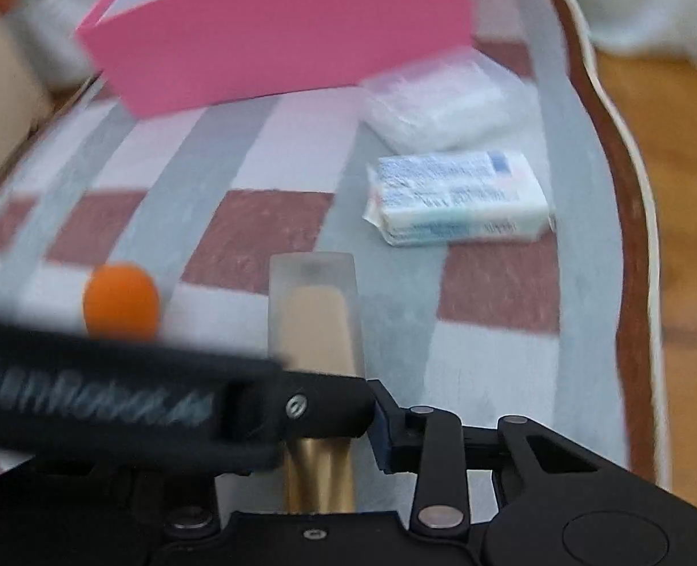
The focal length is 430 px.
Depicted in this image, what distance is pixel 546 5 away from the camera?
0.28 metres

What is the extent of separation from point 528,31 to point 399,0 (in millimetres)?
153

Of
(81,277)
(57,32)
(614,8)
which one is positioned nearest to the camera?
(81,277)

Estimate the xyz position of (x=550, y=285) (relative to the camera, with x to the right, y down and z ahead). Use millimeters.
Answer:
(92, 1, 178)

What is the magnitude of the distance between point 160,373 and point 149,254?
19.3 cm

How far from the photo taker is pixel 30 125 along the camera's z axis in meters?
0.38

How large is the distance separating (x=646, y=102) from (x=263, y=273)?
12.20 inches

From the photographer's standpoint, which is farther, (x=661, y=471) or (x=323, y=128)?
(x=323, y=128)

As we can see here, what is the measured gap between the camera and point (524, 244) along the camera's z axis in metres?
0.19

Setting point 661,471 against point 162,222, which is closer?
point 661,471

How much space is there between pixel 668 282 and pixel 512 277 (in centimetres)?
8.9

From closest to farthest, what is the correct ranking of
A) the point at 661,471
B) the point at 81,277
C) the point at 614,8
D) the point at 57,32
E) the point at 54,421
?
the point at 54,421, the point at 661,471, the point at 81,277, the point at 614,8, the point at 57,32

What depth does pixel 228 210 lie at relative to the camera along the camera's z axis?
0.23 m

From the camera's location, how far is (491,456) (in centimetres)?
8.2

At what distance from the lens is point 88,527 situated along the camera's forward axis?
46 mm

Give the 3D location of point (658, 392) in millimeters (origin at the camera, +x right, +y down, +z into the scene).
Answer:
(132, 45, 141)

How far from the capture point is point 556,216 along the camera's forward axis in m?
0.20

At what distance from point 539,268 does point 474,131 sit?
0.298ft

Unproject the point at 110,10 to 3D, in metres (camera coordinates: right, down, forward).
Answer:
(-0.196, -0.234, 0.263)

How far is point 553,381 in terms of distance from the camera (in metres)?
0.15

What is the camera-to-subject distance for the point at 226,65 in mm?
271

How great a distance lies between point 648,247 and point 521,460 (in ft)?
0.56

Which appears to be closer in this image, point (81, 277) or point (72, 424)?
point (72, 424)
